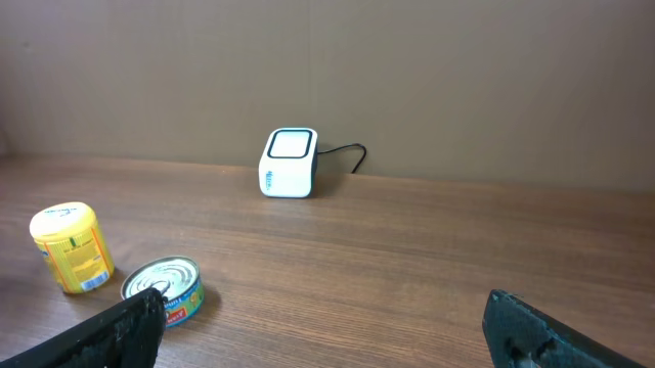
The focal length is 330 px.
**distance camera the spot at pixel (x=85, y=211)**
Approx. 35.8 cm

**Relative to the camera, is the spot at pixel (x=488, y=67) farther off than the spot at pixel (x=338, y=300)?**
Yes

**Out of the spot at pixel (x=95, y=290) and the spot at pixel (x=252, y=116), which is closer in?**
The spot at pixel (x=95, y=290)

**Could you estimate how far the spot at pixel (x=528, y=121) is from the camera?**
Approx. 54.8 cm

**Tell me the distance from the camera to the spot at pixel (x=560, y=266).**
Approx. 37.9 cm

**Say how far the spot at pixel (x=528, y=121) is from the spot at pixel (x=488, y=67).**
Approx. 11.3 cm

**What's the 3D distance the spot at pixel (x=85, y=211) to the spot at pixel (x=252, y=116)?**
Approx. 36.9 cm

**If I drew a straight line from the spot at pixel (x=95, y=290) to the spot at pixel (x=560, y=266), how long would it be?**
Approx. 53.0 cm

